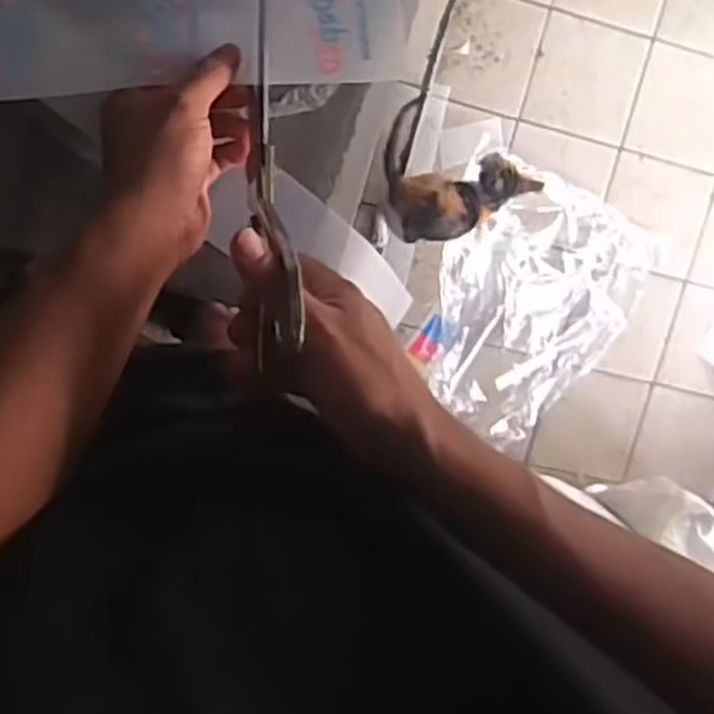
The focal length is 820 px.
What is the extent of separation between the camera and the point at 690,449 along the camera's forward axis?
178.0 cm

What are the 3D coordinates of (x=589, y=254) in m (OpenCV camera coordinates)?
(0.428, -0.206, 1.578)

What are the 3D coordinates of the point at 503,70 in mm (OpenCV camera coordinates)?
(266, -525, 1444)

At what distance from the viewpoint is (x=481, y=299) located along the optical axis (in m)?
1.546

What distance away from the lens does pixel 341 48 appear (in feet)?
1.465

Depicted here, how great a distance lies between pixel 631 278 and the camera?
1.604 m

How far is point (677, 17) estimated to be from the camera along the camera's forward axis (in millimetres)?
1487

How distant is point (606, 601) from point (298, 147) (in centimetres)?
29.2

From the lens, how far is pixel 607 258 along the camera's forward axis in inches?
62.20

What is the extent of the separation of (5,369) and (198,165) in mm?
135

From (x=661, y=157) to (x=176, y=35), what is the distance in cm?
135.2

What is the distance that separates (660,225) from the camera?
5.341 ft

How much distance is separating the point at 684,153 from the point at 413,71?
2.000ft

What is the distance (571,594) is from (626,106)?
4.455 feet

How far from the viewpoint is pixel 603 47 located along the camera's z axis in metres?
1.478

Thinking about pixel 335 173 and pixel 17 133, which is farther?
pixel 335 173

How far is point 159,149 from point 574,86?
1.277 meters

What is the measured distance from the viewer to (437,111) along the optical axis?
1.422 meters

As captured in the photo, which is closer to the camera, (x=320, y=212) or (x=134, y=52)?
(x=134, y=52)

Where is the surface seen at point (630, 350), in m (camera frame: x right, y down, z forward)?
(0.525, -0.034, 1.702)
